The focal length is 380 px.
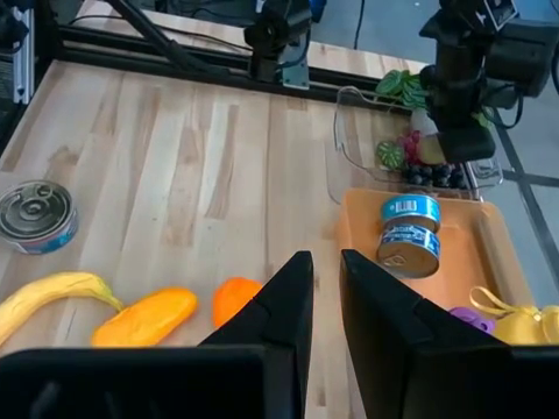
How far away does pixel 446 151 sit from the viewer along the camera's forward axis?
0.491m

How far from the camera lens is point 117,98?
63.4cm

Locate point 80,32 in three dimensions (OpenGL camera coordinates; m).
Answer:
(-0.347, 0.311, -0.673)

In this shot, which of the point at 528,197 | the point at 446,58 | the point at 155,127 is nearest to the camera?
the point at 446,58

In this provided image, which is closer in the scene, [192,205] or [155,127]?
[192,205]

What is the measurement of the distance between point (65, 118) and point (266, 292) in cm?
63.0

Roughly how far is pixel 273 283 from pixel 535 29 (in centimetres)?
46.0

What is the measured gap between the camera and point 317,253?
1.797 feet

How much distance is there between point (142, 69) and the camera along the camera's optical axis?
0.671m

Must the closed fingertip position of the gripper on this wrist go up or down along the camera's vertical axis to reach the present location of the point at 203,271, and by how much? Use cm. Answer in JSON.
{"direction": "down", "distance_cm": 6.4}

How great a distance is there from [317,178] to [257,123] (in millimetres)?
146

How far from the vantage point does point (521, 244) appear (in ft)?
5.688

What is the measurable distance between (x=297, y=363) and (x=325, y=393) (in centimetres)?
43.3

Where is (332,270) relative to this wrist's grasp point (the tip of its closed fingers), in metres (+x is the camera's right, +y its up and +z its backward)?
(0.060, -0.069, -0.428)

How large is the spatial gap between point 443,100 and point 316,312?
0.327 m

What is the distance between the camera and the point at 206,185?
22.65 inches

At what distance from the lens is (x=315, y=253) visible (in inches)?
21.53

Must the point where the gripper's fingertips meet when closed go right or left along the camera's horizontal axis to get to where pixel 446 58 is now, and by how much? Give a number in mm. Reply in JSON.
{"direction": "right", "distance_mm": 186}

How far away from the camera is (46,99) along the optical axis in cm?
60.6

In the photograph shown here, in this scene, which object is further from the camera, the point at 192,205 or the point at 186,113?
the point at 186,113

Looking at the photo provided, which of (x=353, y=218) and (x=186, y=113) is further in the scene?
(x=186, y=113)

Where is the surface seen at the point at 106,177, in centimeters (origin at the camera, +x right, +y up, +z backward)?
(-24.6, 4.6, -55.1)

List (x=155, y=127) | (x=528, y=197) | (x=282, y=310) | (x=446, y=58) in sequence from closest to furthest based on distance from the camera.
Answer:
(x=282, y=310) → (x=446, y=58) → (x=155, y=127) → (x=528, y=197)

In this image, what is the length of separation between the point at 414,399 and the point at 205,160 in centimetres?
57.0

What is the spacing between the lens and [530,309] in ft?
1.302

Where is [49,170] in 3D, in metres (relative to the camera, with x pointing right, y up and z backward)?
(-0.320, 0.054, -0.539)

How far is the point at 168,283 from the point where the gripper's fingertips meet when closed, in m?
0.415
